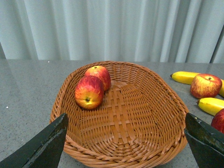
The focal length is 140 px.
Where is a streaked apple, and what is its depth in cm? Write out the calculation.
Pixel: (89, 92)
Edges: (85, 108), (93, 75)
Apparent size = √((93 - 85)² + (108 - 75)²) = 34 px
Real size ≈ 7.6 cm
Distance = focal length · real size / apparent size = 140 · 7.6 / 34 = 31.3 cm
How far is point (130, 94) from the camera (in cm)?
37.7
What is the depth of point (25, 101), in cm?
36.7
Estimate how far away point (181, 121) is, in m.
0.224
